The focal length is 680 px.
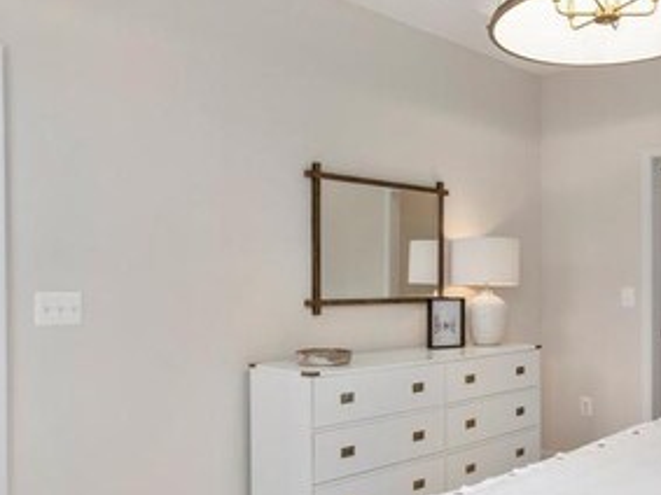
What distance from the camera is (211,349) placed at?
3027 millimetres

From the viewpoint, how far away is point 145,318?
2.87 metres

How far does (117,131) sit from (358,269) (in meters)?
1.31

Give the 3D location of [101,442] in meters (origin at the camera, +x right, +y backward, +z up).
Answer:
(-0.85, -2.74, -0.75)

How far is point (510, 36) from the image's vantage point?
6.06ft

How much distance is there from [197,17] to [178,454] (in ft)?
5.99

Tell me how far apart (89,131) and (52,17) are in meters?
0.41

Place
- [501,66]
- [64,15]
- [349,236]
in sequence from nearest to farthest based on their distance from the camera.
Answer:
[64,15], [349,236], [501,66]

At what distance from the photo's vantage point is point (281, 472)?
2.86m

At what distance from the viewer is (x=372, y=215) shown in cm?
359

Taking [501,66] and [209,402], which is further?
[501,66]

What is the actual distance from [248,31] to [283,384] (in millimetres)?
1575

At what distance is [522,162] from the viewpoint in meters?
4.42

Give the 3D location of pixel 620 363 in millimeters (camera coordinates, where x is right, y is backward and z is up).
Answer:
(1822, -3997, -725)

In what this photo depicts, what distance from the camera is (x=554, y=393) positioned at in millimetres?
4341

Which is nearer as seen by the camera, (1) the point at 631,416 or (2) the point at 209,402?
(2) the point at 209,402

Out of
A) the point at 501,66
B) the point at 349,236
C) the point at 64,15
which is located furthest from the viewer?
the point at 501,66

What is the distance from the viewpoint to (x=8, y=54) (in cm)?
264

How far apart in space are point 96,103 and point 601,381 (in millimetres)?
3194

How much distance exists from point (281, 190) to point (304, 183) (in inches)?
5.4

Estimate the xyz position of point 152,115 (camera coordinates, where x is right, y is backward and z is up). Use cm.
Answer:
(-68, -294, 51)

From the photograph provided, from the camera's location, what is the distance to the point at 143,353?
2.85 metres

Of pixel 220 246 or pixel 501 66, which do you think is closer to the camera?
pixel 220 246
